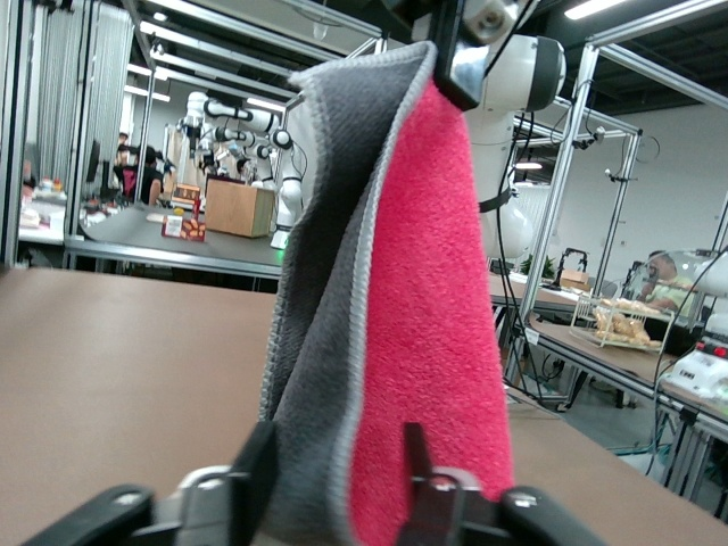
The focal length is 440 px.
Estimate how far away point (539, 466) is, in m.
0.69
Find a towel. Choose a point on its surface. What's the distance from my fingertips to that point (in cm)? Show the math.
Where the fingertips would meet: at (339, 444), depth ≈ 16.4 cm
Towel: at (398, 286), depth ≈ 15.0 cm
Forward = object depth - fingertip depth = 15.0 - 16.4 = -1.4 cm
Right of the fingertips ≈ 2.1 cm
Down from the fingertips ≈ -6.0 cm
Straight-line distance = sqrt(forward^2 + right^2 + down^2) = sqrt((-1.4)^2 + 2.1^2 + (-6.0)^2) = 6.5 cm
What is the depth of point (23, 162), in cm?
116.1
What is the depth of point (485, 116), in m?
0.74
